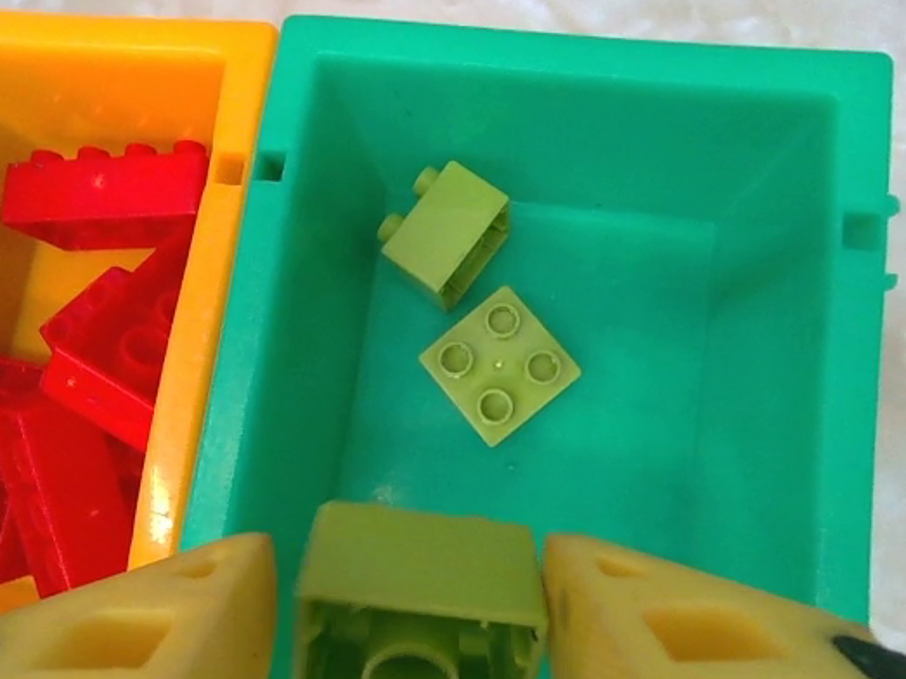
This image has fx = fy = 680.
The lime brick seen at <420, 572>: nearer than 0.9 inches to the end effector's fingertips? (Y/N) Y
